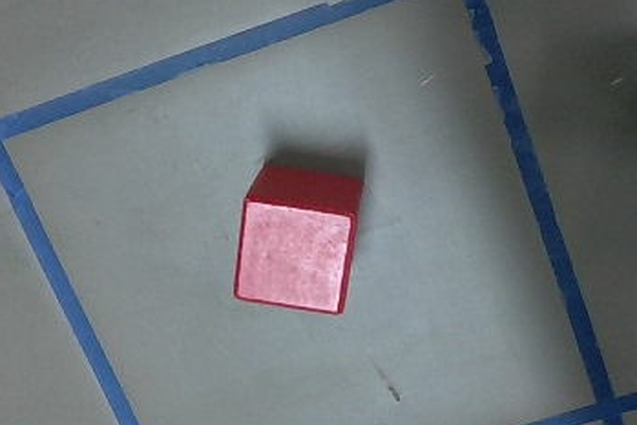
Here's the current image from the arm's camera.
the red block_width:
48 millimeters
the red block range from camera:
358 millimeters
